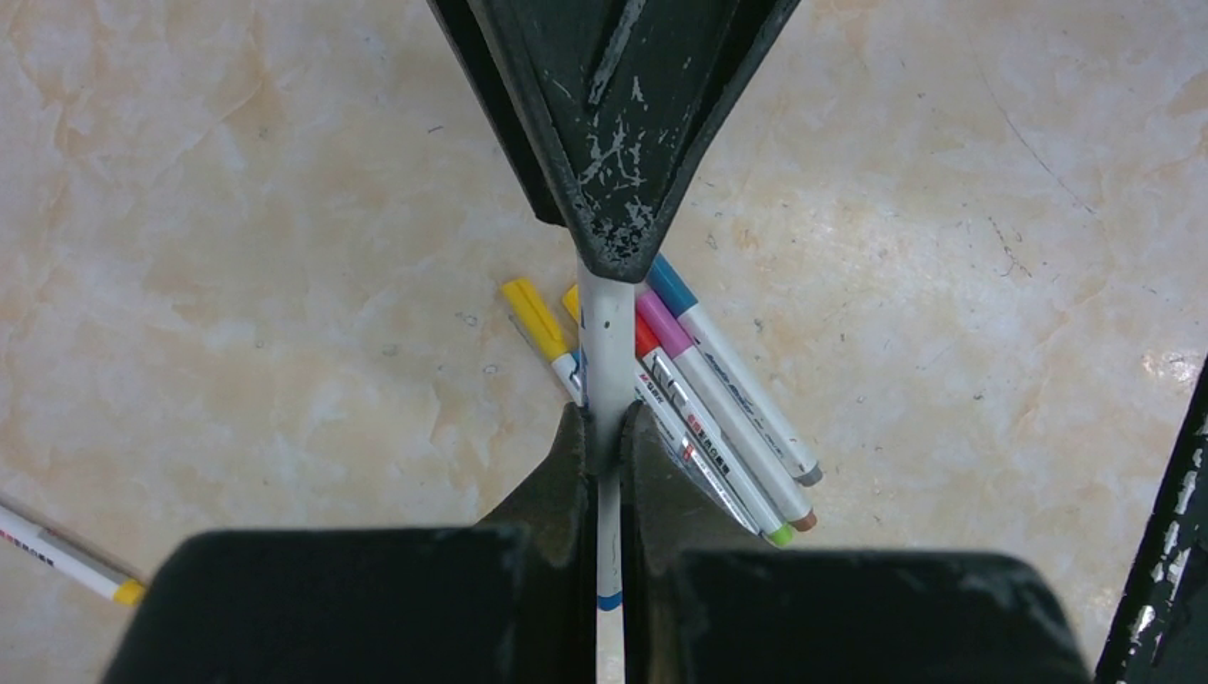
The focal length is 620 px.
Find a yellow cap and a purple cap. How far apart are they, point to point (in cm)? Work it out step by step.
Yellow cap: pixel (534, 314), depth ~ 26.9 cm
Purple cap: pixel (673, 338), depth ~ 26.6 cm
Gap across the image ~ 6.1 cm
Depth gap = 26.9 - 26.6 = 0.3 cm
Distance = sqrt(gap across the image**2 + depth gap**2) = sqrt(6.1**2 + 0.3**2) = 6.1 cm
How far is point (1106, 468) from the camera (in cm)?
26.6
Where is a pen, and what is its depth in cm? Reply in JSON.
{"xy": [744, 388], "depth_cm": 26.2}
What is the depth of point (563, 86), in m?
0.097
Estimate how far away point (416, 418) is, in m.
0.278
